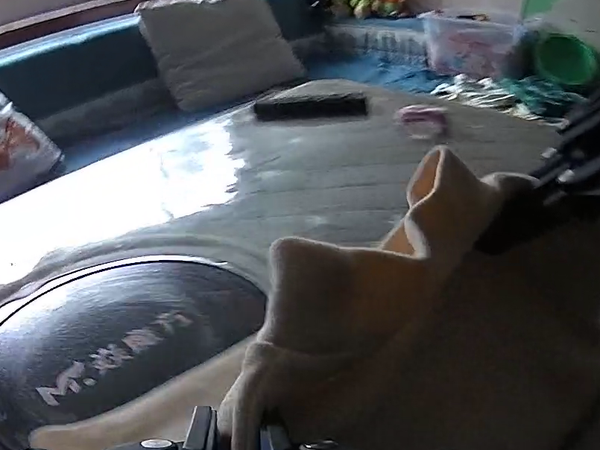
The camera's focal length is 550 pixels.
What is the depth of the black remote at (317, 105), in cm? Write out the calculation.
True span: about 15.5 cm
Endpoints: (253, 108), (367, 104)
Span in the image = sqrt((367 - 253)^2 + (108 - 104)^2) = 114 px
Distance from the camera = focal length * true span / span in the image = 550 * 15.5 / 114 = 74.8 cm
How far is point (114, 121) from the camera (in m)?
1.934
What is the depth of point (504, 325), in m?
0.231
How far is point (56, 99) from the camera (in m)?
1.794
